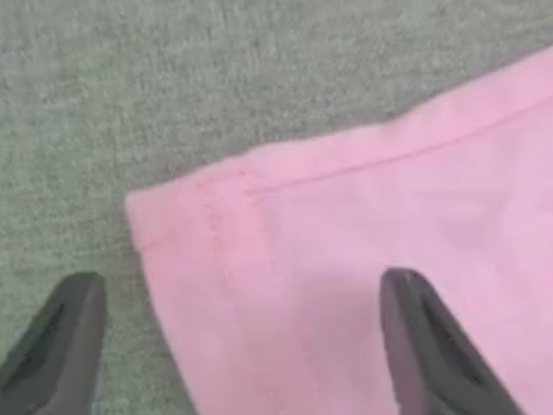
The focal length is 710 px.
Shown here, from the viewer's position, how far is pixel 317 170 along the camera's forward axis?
117 mm

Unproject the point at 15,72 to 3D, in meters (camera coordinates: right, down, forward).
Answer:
(-0.044, -0.023, 0.114)

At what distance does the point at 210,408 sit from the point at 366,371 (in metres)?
0.026

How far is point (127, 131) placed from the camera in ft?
0.377

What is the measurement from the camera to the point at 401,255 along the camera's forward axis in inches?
4.65

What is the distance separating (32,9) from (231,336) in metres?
0.064

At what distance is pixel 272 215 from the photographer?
0.116 meters

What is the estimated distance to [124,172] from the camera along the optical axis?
11.4 centimetres

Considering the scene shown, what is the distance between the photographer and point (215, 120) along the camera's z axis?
11.6 cm

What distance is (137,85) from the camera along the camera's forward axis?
0.116 metres

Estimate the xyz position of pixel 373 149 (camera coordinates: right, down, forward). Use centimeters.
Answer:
(1.6, -1.0, 11.8)

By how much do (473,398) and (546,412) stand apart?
0.045 meters

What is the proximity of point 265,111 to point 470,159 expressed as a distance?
35 mm

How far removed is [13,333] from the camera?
11.0 cm

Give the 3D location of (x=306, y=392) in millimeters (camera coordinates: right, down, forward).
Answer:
(5, 30, 114)

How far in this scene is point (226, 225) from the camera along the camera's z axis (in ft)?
0.375

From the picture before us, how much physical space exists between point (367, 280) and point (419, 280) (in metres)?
0.016

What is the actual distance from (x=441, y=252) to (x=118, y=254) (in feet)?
0.175
